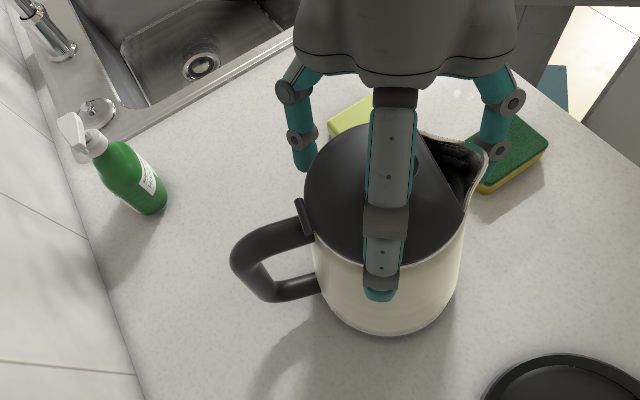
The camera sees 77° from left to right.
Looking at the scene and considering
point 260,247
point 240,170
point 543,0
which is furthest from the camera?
point 543,0

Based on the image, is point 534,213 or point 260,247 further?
point 534,213

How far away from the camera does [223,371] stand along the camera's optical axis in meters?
0.442

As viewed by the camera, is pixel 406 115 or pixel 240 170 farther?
pixel 240 170

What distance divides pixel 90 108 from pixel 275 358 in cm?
47.5

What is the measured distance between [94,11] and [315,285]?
86.5 cm

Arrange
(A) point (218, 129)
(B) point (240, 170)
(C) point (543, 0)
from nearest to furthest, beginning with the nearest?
(B) point (240, 170) → (A) point (218, 129) → (C) point (543, 0)

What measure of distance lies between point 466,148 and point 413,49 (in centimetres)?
14.8

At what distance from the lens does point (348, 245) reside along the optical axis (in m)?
0.270

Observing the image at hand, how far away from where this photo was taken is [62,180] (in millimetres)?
579

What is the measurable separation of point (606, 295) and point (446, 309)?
16.4 cm

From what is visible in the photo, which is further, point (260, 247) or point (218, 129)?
point (218, 129)

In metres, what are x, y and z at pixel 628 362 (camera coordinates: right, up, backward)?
(0.300, -0.158, -0.390)

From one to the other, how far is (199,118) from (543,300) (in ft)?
1.693

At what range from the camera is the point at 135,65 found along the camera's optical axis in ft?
3.090

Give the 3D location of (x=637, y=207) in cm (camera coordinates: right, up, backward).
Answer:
(36.1, -0.9, -45.5)

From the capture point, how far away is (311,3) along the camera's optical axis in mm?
198

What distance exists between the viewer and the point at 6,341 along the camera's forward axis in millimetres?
310

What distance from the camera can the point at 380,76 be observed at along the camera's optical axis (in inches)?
7.20

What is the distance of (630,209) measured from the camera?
0.455 meters

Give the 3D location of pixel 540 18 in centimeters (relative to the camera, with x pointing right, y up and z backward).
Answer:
(44.6, 36.7, -81.0)

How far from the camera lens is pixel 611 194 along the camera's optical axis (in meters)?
0.466

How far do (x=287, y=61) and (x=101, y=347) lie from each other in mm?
469
